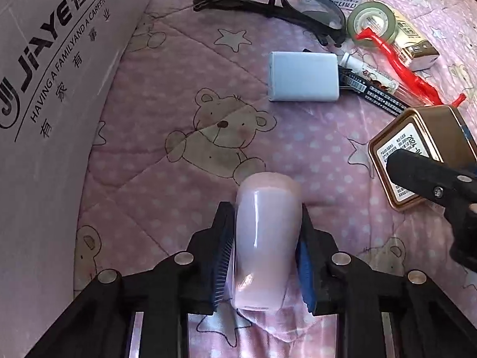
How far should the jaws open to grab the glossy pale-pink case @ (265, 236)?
approximately 2.3 cm

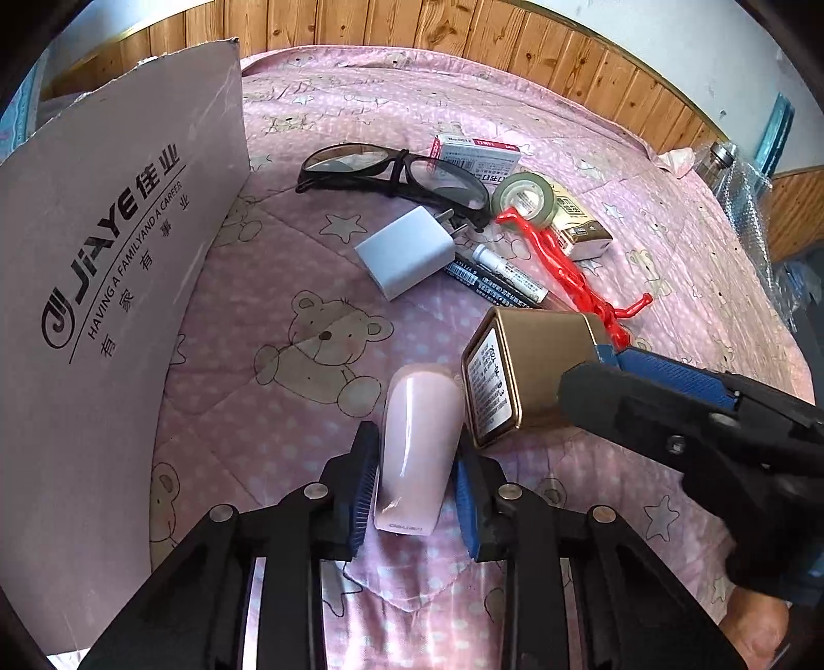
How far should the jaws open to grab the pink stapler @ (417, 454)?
approximately 2.2 cm

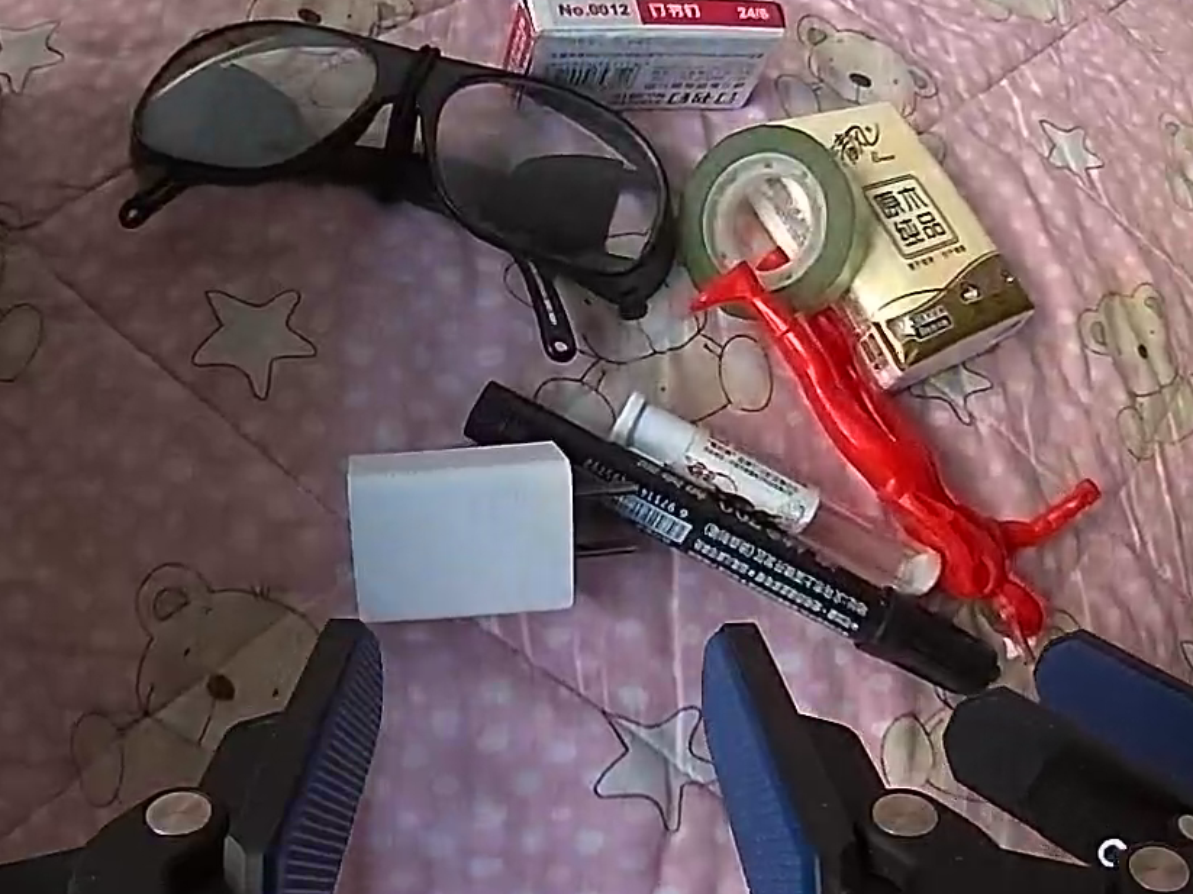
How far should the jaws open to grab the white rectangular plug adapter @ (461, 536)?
approximately 4.3 cm

